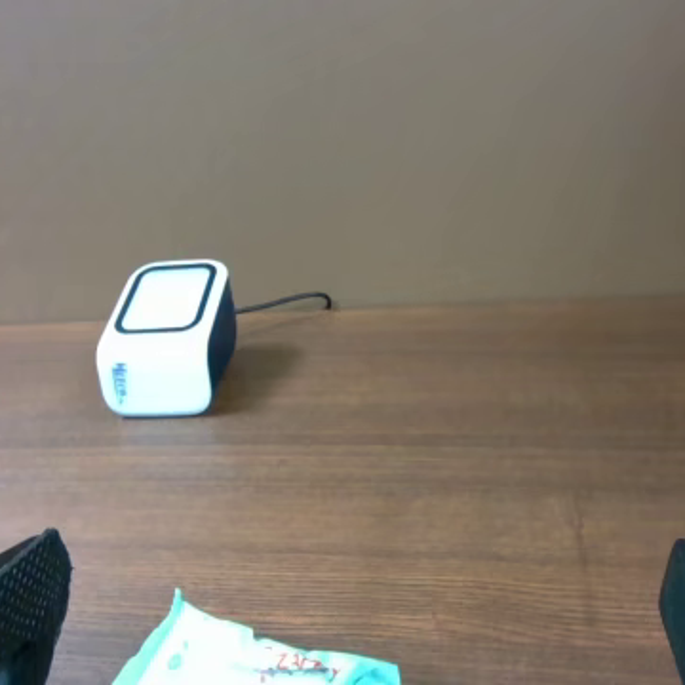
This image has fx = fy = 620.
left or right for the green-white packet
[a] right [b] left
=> b
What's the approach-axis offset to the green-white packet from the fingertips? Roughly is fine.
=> 4 inches
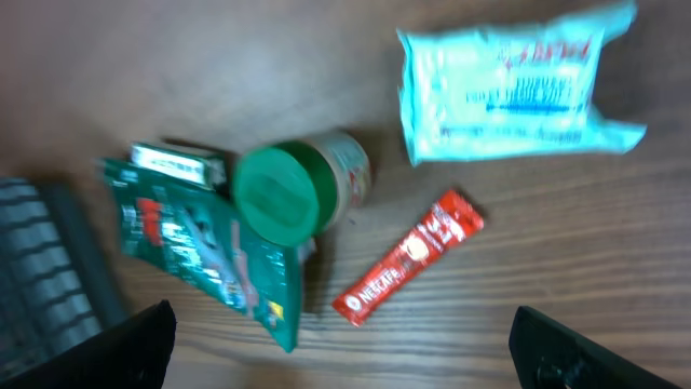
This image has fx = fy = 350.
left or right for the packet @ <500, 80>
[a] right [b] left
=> a
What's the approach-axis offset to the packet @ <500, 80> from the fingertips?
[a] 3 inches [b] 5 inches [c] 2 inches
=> b
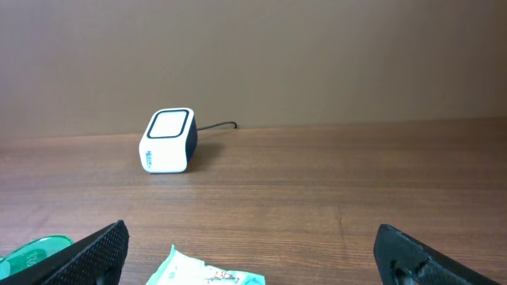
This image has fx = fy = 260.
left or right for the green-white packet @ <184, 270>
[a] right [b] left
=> b
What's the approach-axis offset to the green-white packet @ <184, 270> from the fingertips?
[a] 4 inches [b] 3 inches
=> a
